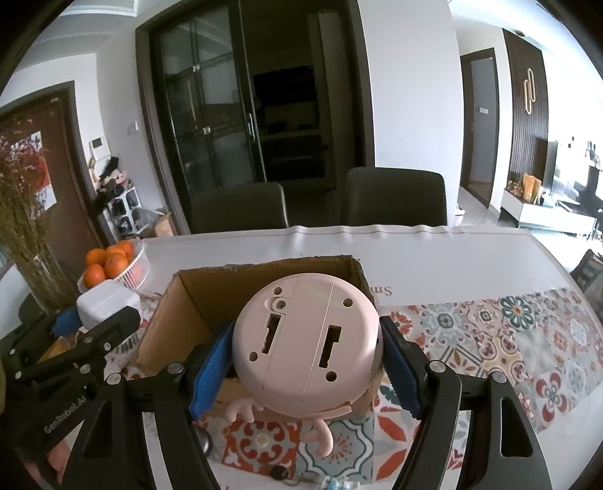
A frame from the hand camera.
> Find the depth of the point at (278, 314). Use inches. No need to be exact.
4 inches.
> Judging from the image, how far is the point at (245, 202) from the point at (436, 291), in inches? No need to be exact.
23 inches.
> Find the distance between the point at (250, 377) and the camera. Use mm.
87 millimetres.
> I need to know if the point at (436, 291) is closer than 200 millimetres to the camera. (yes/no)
No.
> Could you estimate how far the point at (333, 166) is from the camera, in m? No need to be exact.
1.56 metres.
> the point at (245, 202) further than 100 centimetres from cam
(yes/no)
No.
